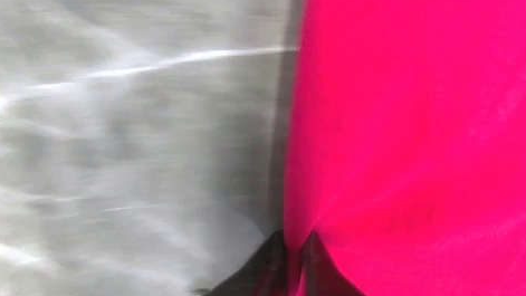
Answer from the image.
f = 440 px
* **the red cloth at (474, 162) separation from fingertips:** 6.4 cm.
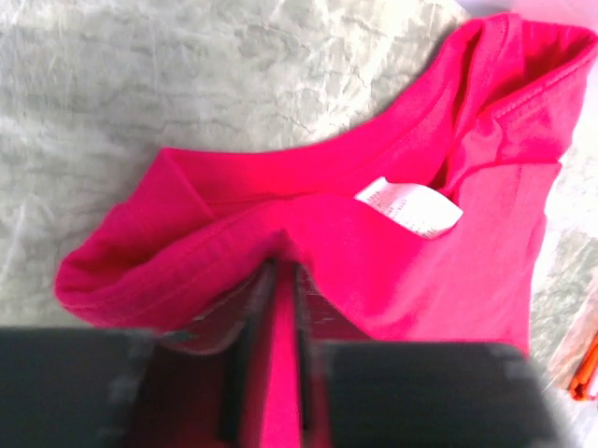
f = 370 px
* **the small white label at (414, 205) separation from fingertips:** 6.2 cm.
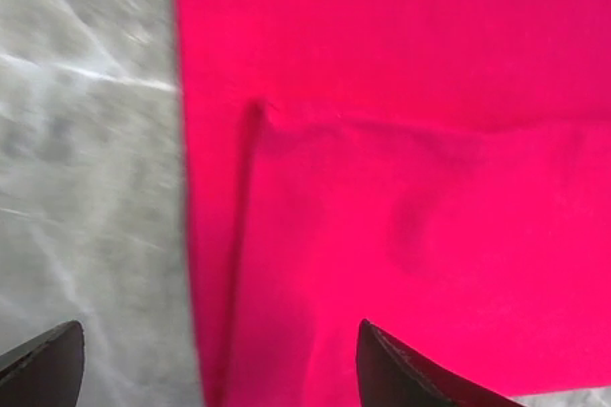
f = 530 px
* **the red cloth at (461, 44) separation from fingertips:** 11.2 cm.
